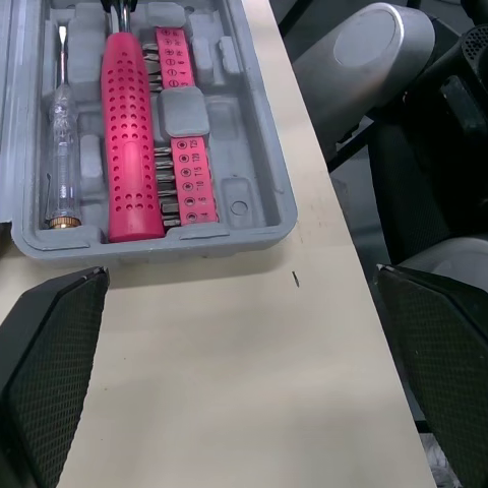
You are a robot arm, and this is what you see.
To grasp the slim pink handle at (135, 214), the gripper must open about 2.1 centimetres.
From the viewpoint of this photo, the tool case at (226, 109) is 20.7 centimetres away.
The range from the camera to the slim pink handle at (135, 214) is 16.3 centimetres.
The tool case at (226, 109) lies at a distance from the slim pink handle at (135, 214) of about 8.2 centimetres.
